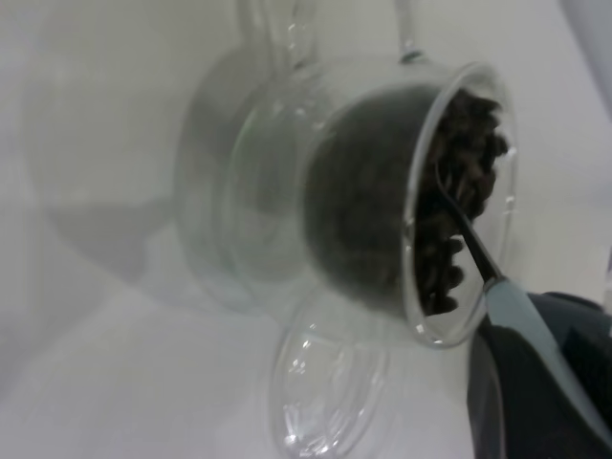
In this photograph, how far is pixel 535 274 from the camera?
1.922 ft

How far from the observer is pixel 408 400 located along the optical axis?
14.65 inches

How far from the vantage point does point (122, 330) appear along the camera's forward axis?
190 millimetres

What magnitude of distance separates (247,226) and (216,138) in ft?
0.124

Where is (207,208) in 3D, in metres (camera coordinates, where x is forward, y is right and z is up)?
(0.212, -0.038, 0.010)

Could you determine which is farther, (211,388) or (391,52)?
(391,52)

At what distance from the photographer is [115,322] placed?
0.187 m

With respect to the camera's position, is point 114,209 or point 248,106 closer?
point 114,209

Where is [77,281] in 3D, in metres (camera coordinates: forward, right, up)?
(0.174, -0.069, -0.013)

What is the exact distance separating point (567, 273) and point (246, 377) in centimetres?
56.4

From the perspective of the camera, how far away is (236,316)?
0.763 feet

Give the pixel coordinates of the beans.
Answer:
(460,191)

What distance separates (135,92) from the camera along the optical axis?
18.1 cm

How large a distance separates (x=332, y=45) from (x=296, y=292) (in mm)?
111

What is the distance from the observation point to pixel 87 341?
0.589ft

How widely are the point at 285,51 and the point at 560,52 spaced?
0.416 metres

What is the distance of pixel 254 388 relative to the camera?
9.72 inches

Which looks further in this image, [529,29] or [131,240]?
[529,29]
